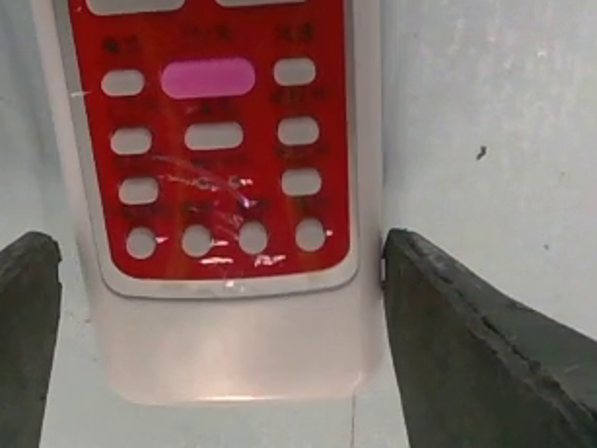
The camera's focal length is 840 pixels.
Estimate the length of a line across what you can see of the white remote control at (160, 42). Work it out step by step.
True span ≈ 5.3 cm
Opposite edges: (40, 44), (379, 39)
Span in pixels = √((379 - 40)² + (44 - 39)²) = 339 px
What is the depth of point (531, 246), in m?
0.161
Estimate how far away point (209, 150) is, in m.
0.134
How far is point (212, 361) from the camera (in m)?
0.153
